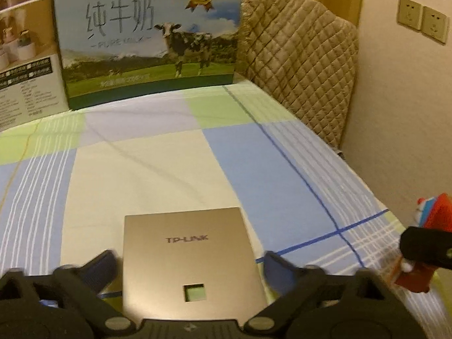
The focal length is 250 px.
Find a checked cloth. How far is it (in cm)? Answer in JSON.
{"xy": [136, 169], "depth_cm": 22.5}
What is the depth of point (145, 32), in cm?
28.0
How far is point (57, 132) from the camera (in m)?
0.276
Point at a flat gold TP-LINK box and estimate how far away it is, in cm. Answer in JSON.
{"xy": [192, 248], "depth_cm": 15.7}
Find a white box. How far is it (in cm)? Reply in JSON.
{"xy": [18, 80], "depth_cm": 25.3}
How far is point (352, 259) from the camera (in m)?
0.159
